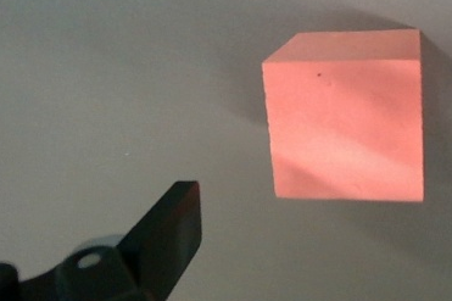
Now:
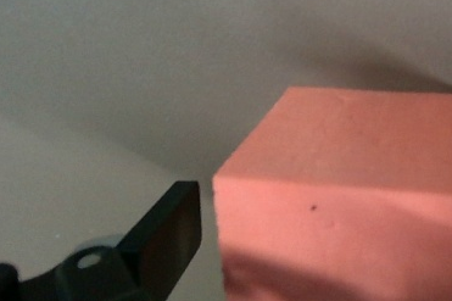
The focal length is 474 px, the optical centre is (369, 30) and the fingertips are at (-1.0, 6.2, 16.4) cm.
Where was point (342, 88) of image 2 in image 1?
[331, 31]
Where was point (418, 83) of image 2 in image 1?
[379, 25]
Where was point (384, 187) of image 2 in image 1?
[358, 59]
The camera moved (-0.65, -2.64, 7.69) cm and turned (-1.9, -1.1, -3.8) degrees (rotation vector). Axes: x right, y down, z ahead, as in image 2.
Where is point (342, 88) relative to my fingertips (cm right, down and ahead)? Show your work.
Same point in image 1: (331, 31)
Lens distortion: small
Corrected for the turn = (331, 31) rotated by (1.9, 1.1, 3.8) degrees = (341, 13)
Parallax in y = 13 − 88 = -75 px
Pixels from centre = 13 − 30 = -17 px
Depth = (focal length × move down − pixels from centre × move ahead) ÷ parallax = (474 × (-2.64) − (-17) × 7.69) ÷ (-75) = (-1251.36 − (-130.73)) ÷ (-75) = -1120.63 ÷ (-75) = 14.9 cm
Right of the camera = (x − centre x) × depth ÷ focal length = (342 − 369) × 14.9 ÷ 474 = -0.8 cm
Down from the camera = (y − centre y) × depth ÷ focal length = (88 − 30) × 14.9 ÷ 474 = 1.8 cm
Offset = (right, down, depth) − fingertips = (-0.8, 1.8, 14.9) − (-1.0, 6.2, 16.4) = (0.2, -4.4, -1.5) cm
Between the fingers? no
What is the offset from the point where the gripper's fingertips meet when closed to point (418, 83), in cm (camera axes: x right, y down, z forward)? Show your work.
Same point in image 1: (379, 25)
Lens distortion: small
Corrected for the turn = (379, 25) rotated by (1.9, 1.1, 3.8) degrees = (389, 10)
Parallax in y = 10 − 83 = -73 px
Pixels from centre = 10 − 30 = -20 px
Depth = (focal length × move down − pixels from centre × move ahead) ÷ parallax = (474 × (-2.64) − (-20) × 7.69) ÷ (-73) = (-1251.36 − (-153.8)) ÷ (-73) = -1097.56 ÷ (-73) = 15.0 cm
Right of the camera = (x − centre x) × depth ÷ focal length = (418 − 369) × 15.0 ÷ 474 = 1.6 cm
Down from the camera = (y − centre y) × depth ÷ focal length = (83 − 30) × 15.0 ÷ 474 = 1.7 cm
Offset = (right, down, depth) − fingertips = (1.6, 1.7, 15.0) − (-1.0, 6.2, 16.4) = (2.6, -4.5, -1.4) cm
Between the fingers? no
